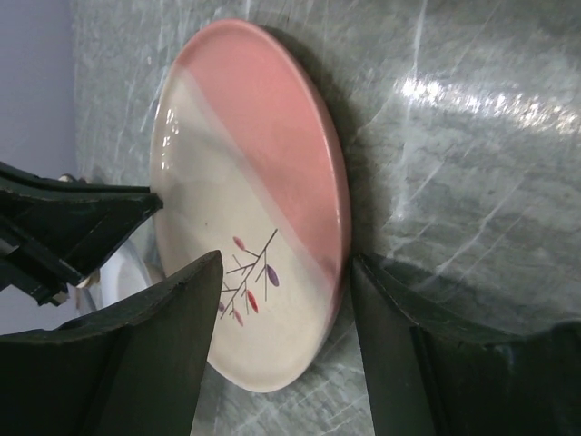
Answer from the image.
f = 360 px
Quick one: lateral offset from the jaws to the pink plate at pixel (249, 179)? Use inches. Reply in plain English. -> Something like 0.8 inches left.
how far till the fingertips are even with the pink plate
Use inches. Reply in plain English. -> 2.2 inches along the approach axis.
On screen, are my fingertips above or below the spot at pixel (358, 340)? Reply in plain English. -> In the image, the fingertips are above the spot at pixel (358, 340).
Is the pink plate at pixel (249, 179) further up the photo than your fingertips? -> Yes.
